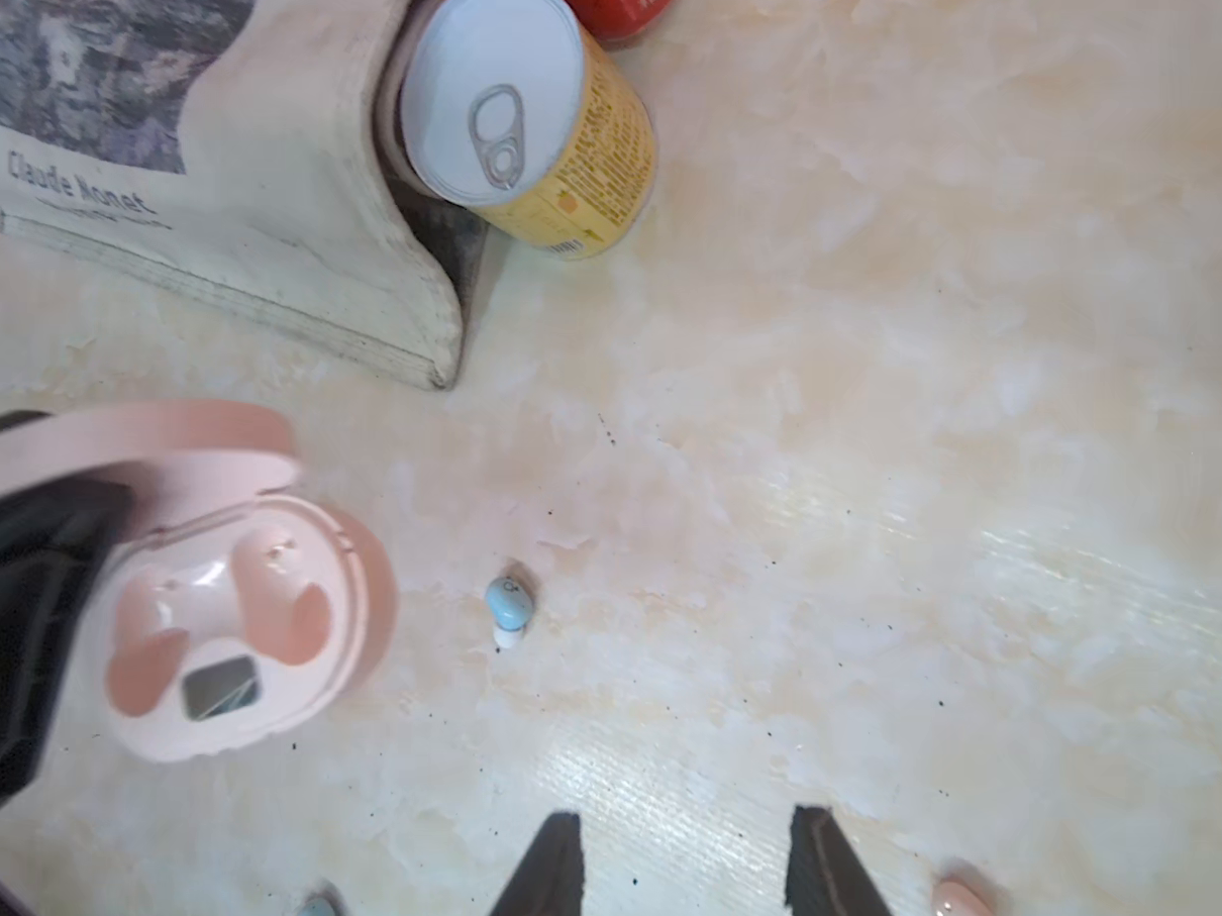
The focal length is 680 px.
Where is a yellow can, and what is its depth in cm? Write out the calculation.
Pixel: (522, 115)
Endpoints: (438, 194), (609, 58)
Size in the image = √((609 - 438)² + (194 - 58)²) = 218 px
Physical size ≈ 7.3 cm
Depth = focal length · physical size / size in the image = 680 · 7.3 / 218 = 22.8 cm
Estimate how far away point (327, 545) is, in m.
0.111
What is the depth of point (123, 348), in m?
0.392
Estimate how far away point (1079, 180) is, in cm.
22.6
